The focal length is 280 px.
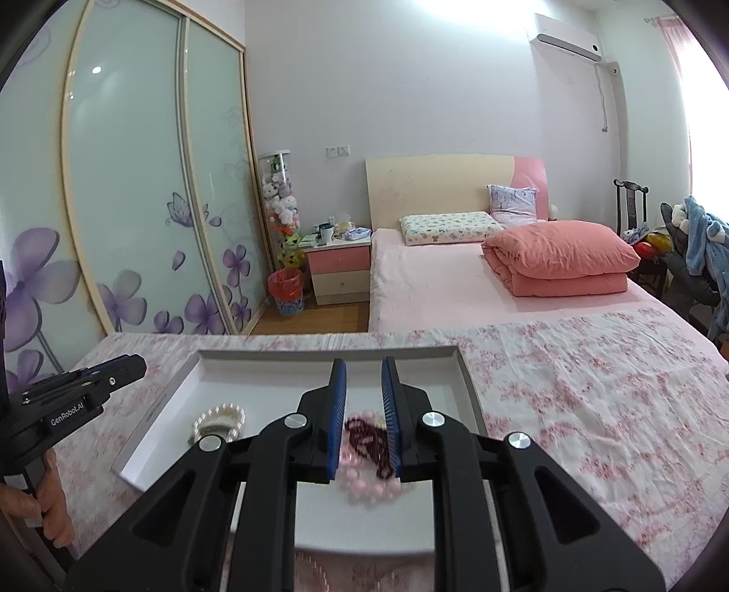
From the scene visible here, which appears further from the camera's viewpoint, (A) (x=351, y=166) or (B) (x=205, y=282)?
(A) (x=351, y=166)

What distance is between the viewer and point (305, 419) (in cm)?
7.8

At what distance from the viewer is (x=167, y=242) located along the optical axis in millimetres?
1108

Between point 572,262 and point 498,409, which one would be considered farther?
point 572,262

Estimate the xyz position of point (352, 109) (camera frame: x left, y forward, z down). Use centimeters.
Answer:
(9.0, 179.2, -140.5)

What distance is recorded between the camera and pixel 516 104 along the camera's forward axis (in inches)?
64.82

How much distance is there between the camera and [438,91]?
168.2cm

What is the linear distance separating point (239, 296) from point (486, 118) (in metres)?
2.279

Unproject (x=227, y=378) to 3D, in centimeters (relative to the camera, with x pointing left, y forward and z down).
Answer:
(17.3, 31.5, 10.4)

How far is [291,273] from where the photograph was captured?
6.758 feet

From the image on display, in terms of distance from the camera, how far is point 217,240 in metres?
1.510

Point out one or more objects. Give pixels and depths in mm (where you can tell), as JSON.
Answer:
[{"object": "pink bed", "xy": [456, 282], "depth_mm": 1206}, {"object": "pearl bracelet", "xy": [219, 421]}, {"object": "tray", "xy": [469, 387], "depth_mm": 236}]

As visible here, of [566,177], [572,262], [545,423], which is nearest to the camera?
[545,423]

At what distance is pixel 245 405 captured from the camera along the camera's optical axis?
274mm

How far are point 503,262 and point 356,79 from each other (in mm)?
1714

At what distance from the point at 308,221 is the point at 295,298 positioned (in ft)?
2.165

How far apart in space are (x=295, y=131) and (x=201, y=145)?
32.72 inches

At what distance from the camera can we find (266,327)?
1897mm
